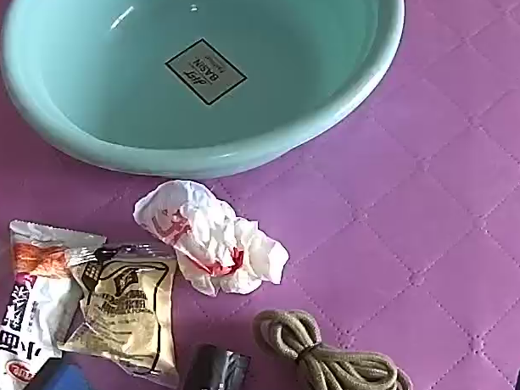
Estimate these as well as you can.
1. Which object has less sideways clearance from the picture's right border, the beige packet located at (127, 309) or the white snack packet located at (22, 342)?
the beige packet
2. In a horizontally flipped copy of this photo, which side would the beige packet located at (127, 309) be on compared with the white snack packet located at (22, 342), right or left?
left
